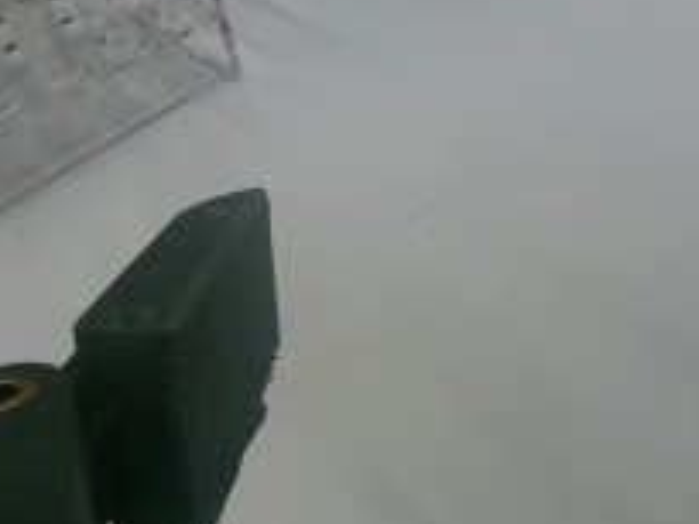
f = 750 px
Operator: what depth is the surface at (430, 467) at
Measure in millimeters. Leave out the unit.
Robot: 192
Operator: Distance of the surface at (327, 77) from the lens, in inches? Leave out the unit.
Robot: 12.3
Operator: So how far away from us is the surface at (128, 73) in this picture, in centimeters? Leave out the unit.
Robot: 29.1
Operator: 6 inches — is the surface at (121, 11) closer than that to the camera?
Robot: no
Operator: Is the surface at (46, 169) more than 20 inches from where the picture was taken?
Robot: no
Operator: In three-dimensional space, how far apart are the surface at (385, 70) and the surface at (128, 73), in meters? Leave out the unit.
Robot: 0.100
